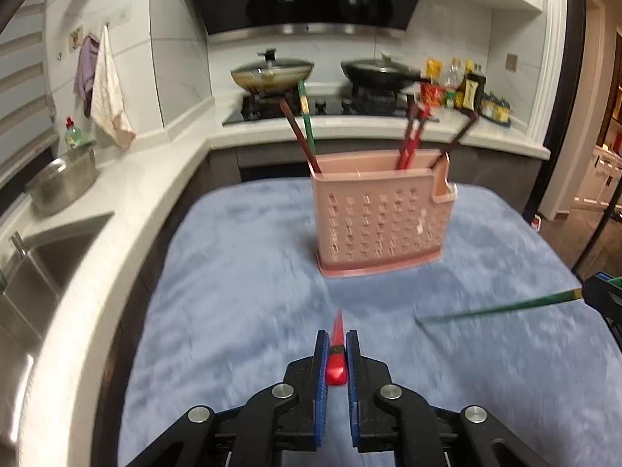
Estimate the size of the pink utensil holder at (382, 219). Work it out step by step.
Physical span ≈ 16.3 cm
Edges: (381, 150), (390, 270)
Span in pixels = √((390 − 381)² + (270 − 150)²) = 120 px
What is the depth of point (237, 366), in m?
0.269
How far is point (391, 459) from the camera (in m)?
0.203
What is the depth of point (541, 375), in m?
0.246
